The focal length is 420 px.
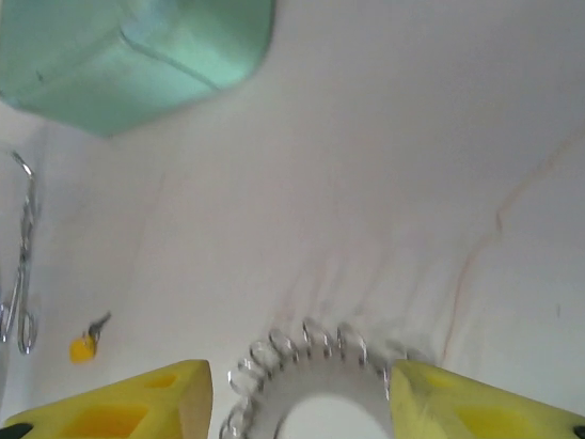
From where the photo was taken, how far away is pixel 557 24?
19.1 cm

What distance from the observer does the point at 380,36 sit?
0.810 feet

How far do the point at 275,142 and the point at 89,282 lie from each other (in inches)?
9.77

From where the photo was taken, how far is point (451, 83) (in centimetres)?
21.7

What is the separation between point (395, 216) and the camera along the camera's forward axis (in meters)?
0.225

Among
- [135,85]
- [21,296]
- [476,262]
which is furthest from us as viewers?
[21,296]

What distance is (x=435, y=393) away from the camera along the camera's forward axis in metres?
0.073

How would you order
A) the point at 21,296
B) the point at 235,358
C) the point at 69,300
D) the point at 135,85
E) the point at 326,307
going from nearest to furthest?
the point at 326,307, the point at 235,358, the point at 135,85, the point at 69,300, the point at 21,296

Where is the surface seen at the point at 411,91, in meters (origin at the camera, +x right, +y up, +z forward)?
(0.065, 0.070, 0.230)

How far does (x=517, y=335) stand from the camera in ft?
0.598

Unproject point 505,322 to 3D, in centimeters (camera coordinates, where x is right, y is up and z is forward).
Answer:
(9.6, -4.6, 18.6)

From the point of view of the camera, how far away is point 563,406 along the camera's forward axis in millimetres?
169

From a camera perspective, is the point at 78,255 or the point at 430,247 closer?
the point at 430,247

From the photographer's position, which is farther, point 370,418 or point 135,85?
point 135,85

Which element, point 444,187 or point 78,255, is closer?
point 444,187

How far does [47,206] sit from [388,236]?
16.53 inches

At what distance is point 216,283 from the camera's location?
0.984 feet

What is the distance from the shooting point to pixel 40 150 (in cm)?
51.7

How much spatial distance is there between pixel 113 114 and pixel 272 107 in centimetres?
15.8

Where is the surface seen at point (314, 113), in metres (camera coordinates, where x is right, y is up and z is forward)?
(0.014, 0.067, 0.268)

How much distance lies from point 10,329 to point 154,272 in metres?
0.285

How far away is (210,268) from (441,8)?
219mm

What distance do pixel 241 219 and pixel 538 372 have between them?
0.639 ft
